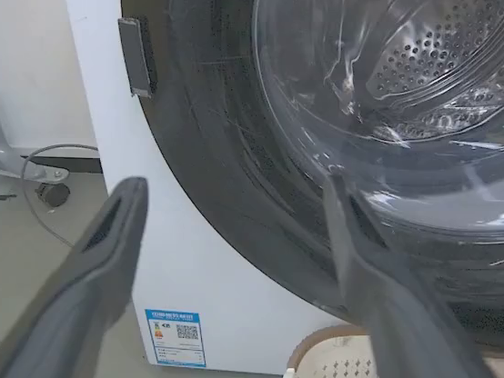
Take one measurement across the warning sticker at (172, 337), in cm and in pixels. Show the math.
Real span ≈ 6.8 cm
Edges: (151, 336), (202, 340)
Apparent span = √((202 − 151)² + (340 − 336)²) = 51 px
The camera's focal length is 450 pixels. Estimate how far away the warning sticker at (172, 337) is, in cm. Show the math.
Distance = focal length × real span / apparent span = 450 × 6.8 / 51 = 60.0 cm
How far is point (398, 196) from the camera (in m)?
0.44
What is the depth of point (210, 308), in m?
0.54
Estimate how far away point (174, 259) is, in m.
0.50
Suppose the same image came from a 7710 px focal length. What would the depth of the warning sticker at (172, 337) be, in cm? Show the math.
Distance = focal length × real span / apparent span = 7710 × 6.8 / 51 = 1028.0 cm
